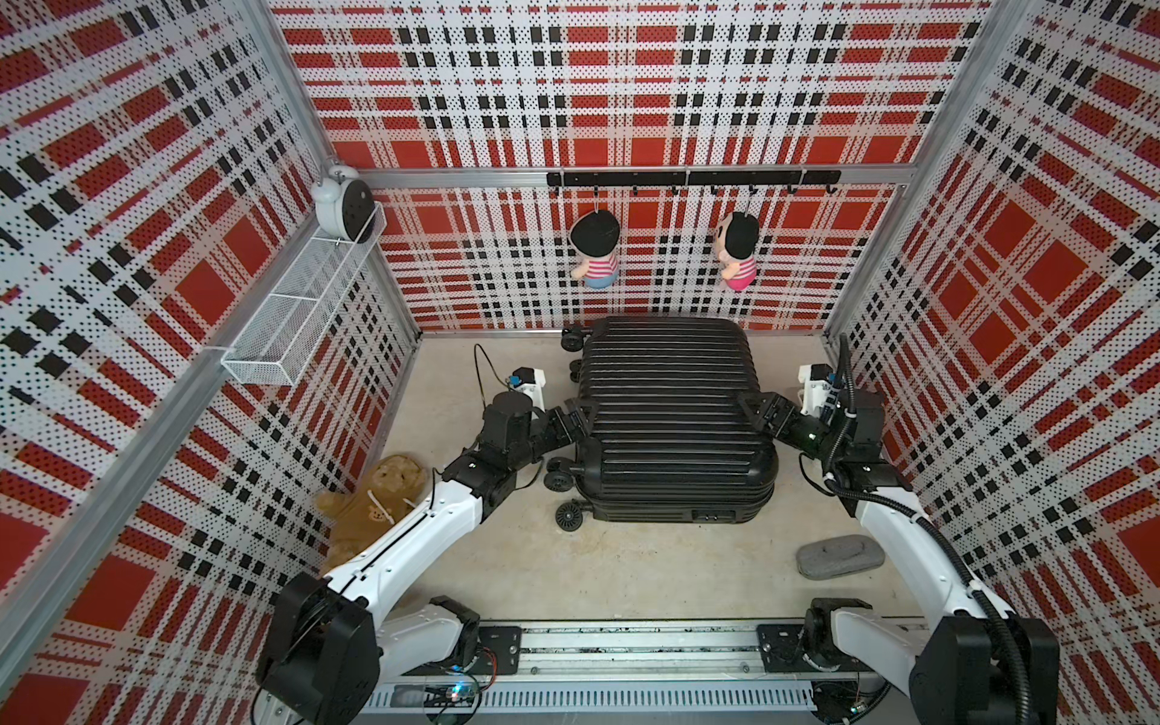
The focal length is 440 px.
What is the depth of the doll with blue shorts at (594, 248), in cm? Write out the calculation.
Endpoints: (572, 248), (617, 248)
Actual size ≈ 9.8 cm
Apparent size = 617 − 572 = 45 px
Depth = focal length × actual size / apparent size = 440 × 9.8 / 45 = 95.8 cm
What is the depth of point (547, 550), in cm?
86.3
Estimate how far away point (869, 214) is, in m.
1.01
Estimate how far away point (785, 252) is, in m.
1.10
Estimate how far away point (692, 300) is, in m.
1.24
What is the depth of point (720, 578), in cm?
83.6
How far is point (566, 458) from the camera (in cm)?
78.5
